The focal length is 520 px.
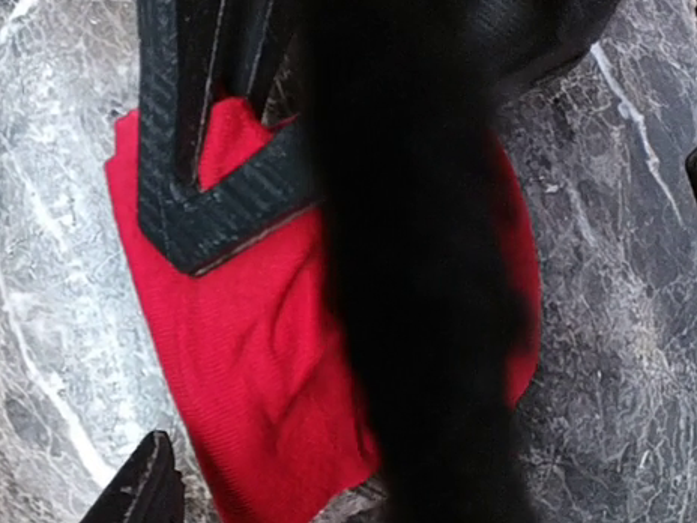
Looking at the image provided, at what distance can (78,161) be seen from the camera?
10.7 cm

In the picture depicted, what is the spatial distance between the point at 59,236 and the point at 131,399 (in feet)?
0.137

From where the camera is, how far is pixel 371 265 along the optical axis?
11.3 cm

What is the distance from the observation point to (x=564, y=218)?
125mm

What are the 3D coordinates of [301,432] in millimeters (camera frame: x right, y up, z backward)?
(-8, -31, -91)

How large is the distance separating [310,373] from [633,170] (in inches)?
4.17

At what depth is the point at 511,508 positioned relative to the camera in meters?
0.123

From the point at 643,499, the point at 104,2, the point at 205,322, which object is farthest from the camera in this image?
the point at 643,499

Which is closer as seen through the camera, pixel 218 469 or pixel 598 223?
pixel 218 469

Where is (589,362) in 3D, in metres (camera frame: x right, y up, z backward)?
(0.065, -0.026, -0.126)

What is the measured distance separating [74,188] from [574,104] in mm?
129

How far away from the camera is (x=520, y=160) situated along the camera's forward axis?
0.406 ft

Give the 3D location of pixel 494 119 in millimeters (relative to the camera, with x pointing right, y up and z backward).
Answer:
(37, 35, -123)

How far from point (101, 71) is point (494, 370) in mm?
120

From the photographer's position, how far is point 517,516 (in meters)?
0.123

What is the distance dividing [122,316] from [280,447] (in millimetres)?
49

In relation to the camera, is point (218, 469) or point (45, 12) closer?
point (218, 469)

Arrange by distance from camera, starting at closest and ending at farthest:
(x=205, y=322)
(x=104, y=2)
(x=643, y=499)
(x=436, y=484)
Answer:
(x=436, y=484), (x=205, y=322), (x=104, y=2), (x=643, y=499)

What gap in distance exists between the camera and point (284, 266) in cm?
8.6

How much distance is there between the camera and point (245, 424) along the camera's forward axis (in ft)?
0.278

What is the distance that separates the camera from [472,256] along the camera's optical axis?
4.63 inches

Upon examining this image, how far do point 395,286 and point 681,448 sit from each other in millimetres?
110

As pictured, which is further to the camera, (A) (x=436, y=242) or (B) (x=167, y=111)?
(A) (x=436, y=242)
